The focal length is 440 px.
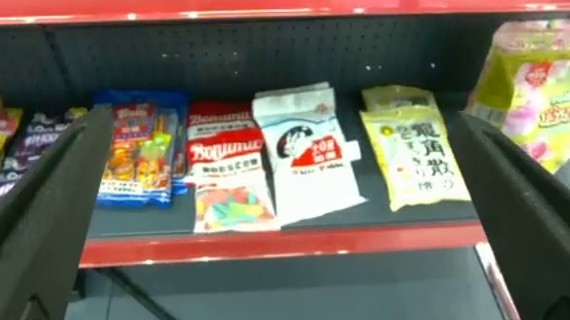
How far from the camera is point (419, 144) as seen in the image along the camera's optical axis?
28.74 inches

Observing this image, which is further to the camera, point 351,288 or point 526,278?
point 351,288

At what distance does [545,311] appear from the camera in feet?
0.304

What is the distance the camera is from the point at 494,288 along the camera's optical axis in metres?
1.035

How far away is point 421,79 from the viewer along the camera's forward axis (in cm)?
83.8

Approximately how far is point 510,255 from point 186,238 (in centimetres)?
55.5

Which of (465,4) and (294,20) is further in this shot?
(294,20)

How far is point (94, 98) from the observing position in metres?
0.740

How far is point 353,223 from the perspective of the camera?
66.1cm

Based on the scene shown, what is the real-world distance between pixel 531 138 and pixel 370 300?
50.4 centimetres

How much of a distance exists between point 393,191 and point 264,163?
0.199 m

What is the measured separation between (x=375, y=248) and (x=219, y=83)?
386 mm

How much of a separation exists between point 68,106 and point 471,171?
2.601ft

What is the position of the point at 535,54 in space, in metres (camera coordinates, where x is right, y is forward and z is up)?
(0.390, 0.709, 0.166)

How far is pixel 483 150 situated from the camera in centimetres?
11.4

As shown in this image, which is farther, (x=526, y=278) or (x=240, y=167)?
(x=240, y=167)

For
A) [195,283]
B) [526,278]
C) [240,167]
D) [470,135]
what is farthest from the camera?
[195,283]

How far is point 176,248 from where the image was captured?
0.620 meters

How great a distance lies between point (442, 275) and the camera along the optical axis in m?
1.046

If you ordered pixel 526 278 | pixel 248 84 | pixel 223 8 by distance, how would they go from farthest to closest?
pixel 248 84 → pixel 223 8 → pixel 526 278

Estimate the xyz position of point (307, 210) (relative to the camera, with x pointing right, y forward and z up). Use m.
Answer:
(0.032, 0.654, -0.074)

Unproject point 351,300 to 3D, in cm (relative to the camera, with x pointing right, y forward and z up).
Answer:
(14.5, 99.3, -31.2)

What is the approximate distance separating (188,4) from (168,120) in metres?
0.404
